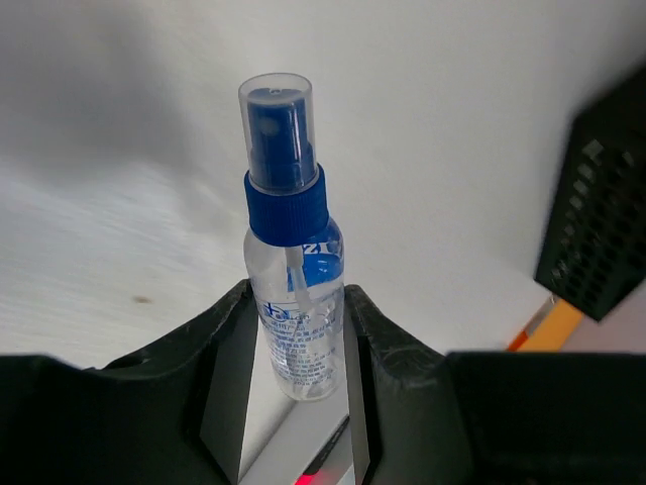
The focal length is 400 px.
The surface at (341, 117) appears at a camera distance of 197 millimetres.
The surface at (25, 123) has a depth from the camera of 128 millimetres.
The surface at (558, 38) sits 255 millimetres from the camera.
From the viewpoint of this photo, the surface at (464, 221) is 323 millimetres away.
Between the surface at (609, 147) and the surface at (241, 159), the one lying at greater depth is the surface at (609, 147).
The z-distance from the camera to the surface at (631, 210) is 337 millimetres.
